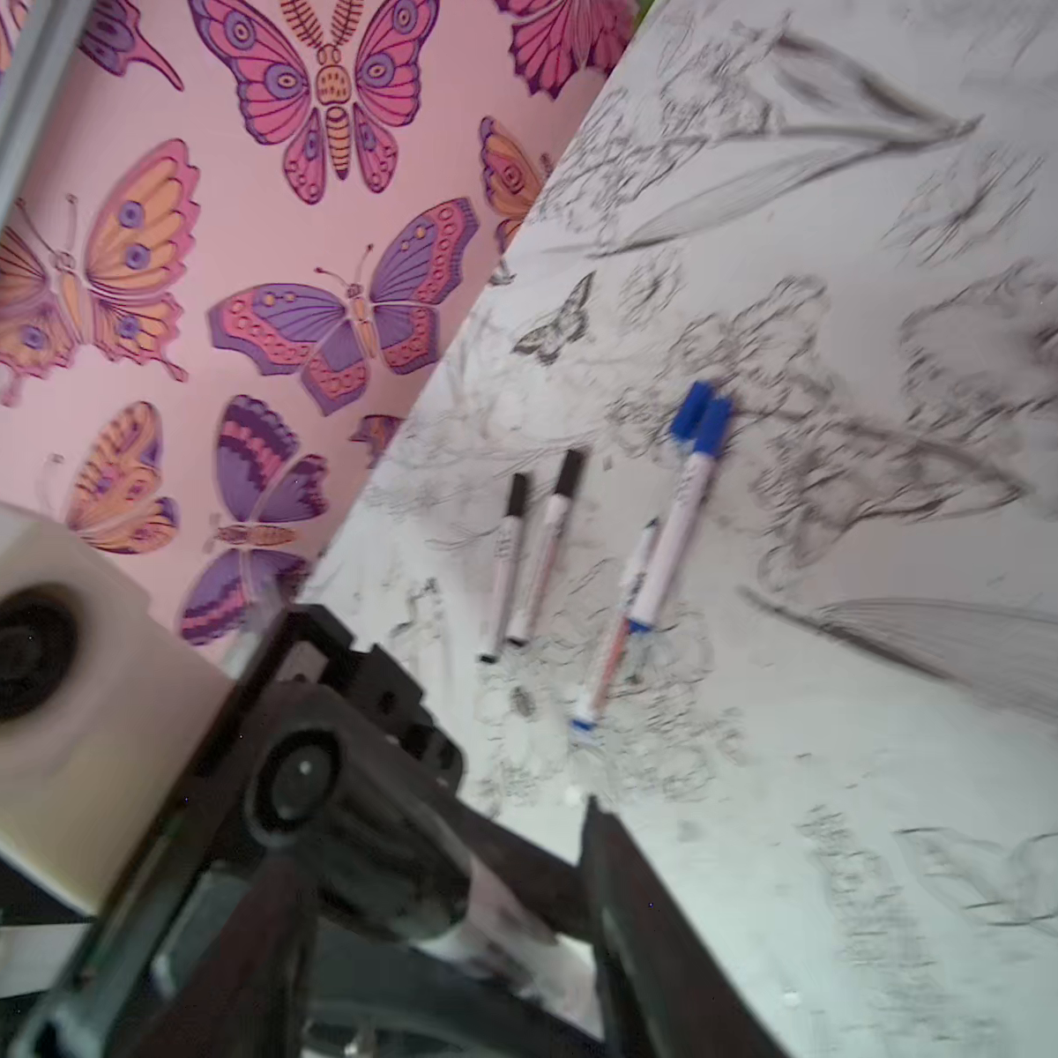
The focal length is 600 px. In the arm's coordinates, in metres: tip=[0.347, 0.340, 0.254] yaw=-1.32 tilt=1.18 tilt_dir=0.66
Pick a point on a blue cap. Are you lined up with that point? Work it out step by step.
Blue cap: pixel (685, 424)
Spot straight below the gripper: (477, 857)
Error right in the image: about -0.017 m (measured in the arm's xy plane; from this camera angle, the point appears right of the landing spot)
Error up in the image: about 0.226 m
Image right, in the arm's axes = (cos(yaw), sin(yaw)) = (cos(-1.32), sin(-1.32)) = (0.248, -0.969)
Image up, in the arm's axes = (-sin(yaw), cos(yaw)) = (0.969, 0.248)
Move = error right * image right + error up * image up = -0.017 * (0.248, -0.969) + 0.226 * (0.969, 0.248) = (0.215, 0.073) m
New position = tip + move = (0.347, 0.340) + (0.215, 0.073) = (0.562, 0.413) m
Length of the move = sqrt(0.215^2 + 0.073^2) = 0.227 m
Lined up (within 0.02 m)? 0.227 >= 0.02, so no
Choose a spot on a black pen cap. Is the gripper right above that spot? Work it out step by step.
Black pen cap: pixel (573, 457)
Spot straight below the gripper: (477, 857)
Error right in the image: about -0.098 m (measured in the arm's xy plane; from this camera angle, the point appears right of the landing spot)
Error up in the image: about 0.248 m
Image right, in the arm's axes = (cos(yaw), sin(yaw)) = (cos(-1.32), sin(-1.32)) = (0.248, -0.969)
Image up, in the arm's axes = (-sin(yaw), cos(yaw)) = (0.969, 0.248)
Move = error right * image right + error up * image up = -0.098 * (0.248, -0.969) + 0.248 * (0.969, 0.248) = (0.216, 0.156) m
New position = tip + move = (0.347, 0.340) + (0.216, 0.156) = (0.563, 0.496) m
Length of the move = sqrt(0.216^2 + 0.156^2) = 0.266 m
Lined up (within 0.02 m)? 0.266 >= 0.02, so no
